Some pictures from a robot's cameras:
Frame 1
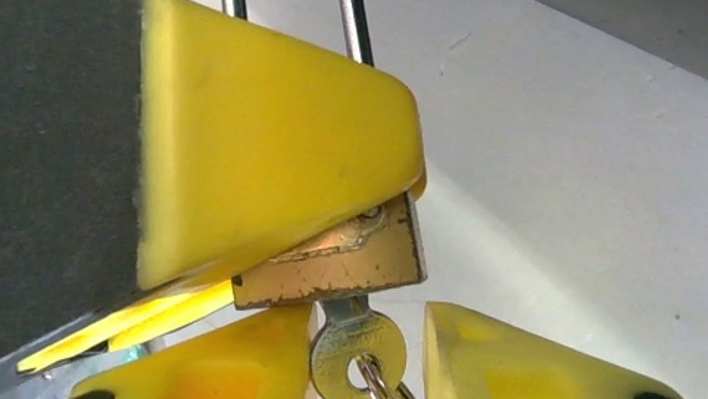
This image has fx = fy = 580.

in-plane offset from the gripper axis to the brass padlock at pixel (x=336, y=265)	Left by 0.006 m and up by 0.017 m.
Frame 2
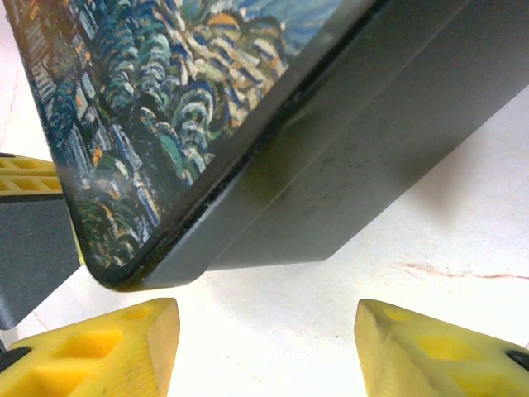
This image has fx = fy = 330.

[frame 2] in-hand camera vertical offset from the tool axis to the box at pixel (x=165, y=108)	Up by 0.061 m.
